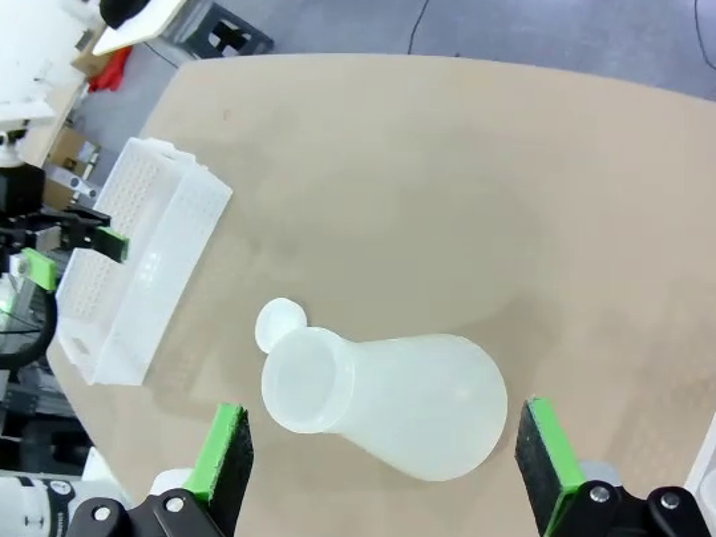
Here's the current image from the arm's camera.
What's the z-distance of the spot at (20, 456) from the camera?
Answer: about 178.4cm
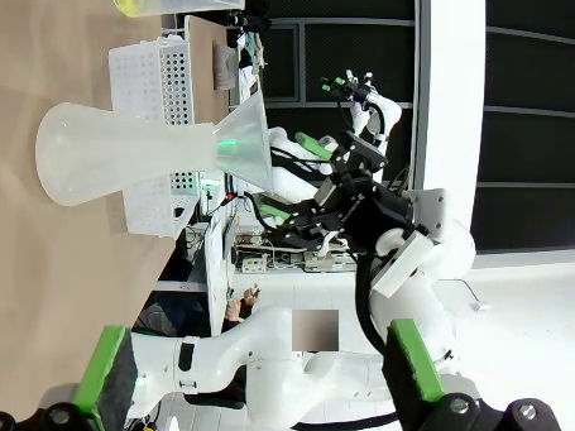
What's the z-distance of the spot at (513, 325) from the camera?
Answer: about 404.3cm
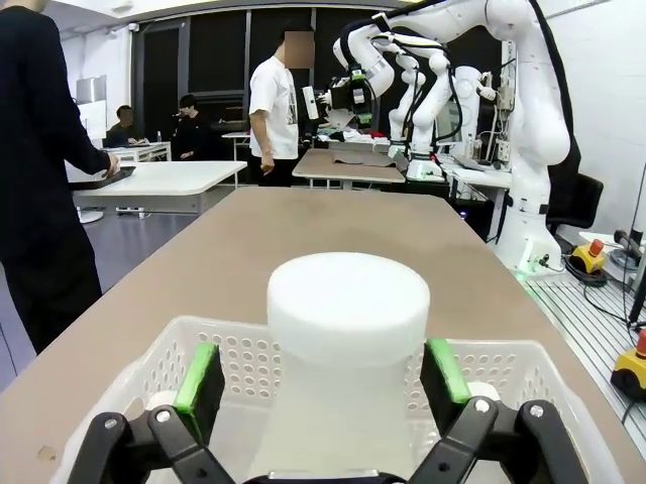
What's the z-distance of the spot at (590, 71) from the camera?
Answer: about 251.0cm
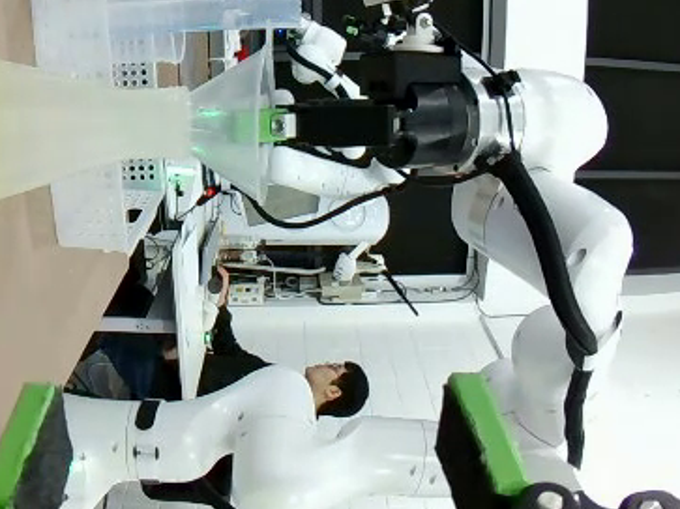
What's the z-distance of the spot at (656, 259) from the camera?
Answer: about 530.9cm
